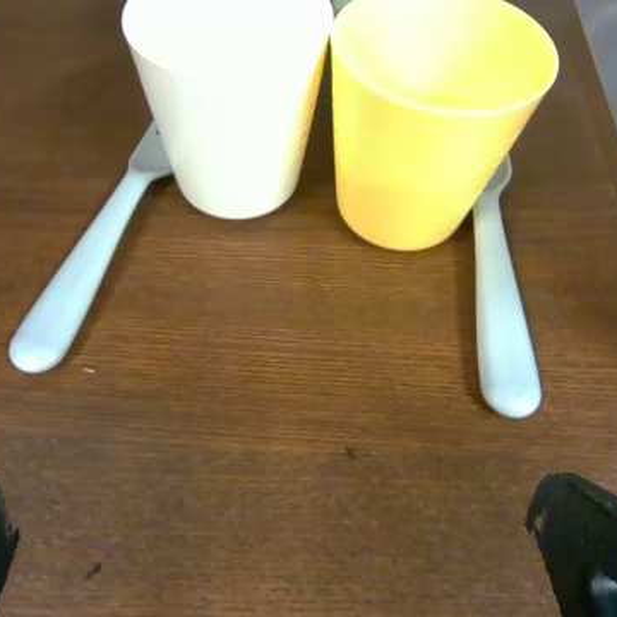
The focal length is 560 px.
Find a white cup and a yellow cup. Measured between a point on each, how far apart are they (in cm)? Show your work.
White cup: at (257, 33), depth ~ 22.0 cm
Yellow cup: at (444, 62), depth ~ 22.3 cm
Offset across the image ~ 7.6 cm
Depth offset = 22.3 - 22.0 = 0.3 cm
Straight-line distance = sqrt(offset across the image**2 + depth offset**2) = sqrt(7.6**2 + 0.3**2) = 7.6 cm
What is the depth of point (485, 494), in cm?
19.0
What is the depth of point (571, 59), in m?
0.327
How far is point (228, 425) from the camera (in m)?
0.203
